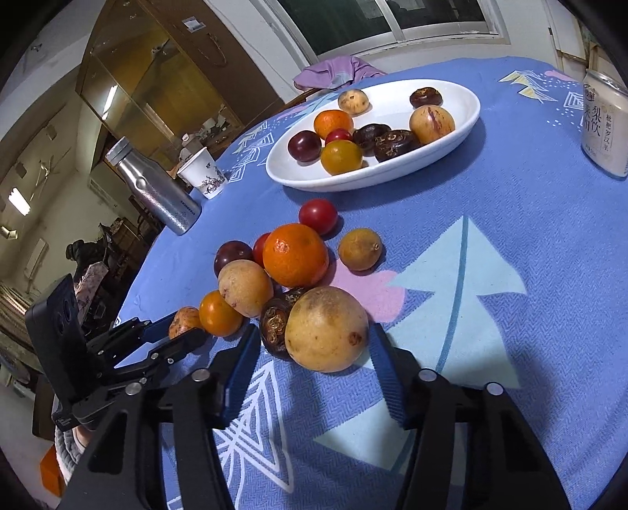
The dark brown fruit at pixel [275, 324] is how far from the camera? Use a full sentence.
The dark brown fruit at pixel [275, 324] has a depth from the camera of 0.15 m.
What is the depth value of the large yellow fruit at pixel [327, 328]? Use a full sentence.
The scene depth at the large yellow fruit at pixel [327, 328] is 0.11 m.
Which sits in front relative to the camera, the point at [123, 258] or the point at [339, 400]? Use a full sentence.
For the point at [123, 258] versus the point at [339, 400], closer to the camera is the point at [339, 400].
